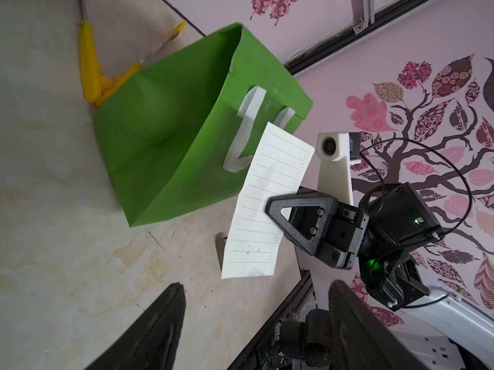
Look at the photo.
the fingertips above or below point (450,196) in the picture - Below.
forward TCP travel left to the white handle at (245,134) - 19.1 cm.
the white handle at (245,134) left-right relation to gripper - Left.
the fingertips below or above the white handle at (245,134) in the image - Below.
